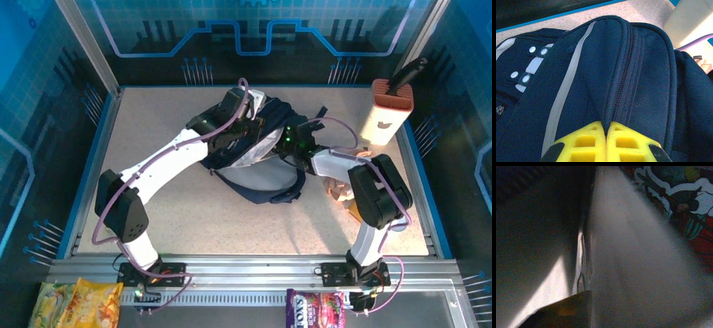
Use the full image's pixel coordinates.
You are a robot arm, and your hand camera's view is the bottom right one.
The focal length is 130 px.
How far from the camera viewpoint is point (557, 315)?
64 millimetres

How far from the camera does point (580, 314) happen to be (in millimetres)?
62

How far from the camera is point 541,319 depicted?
58 millimetres

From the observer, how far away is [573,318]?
0.192ft

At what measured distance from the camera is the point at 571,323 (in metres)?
0.056

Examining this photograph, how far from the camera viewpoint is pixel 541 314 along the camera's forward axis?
0.202 ft
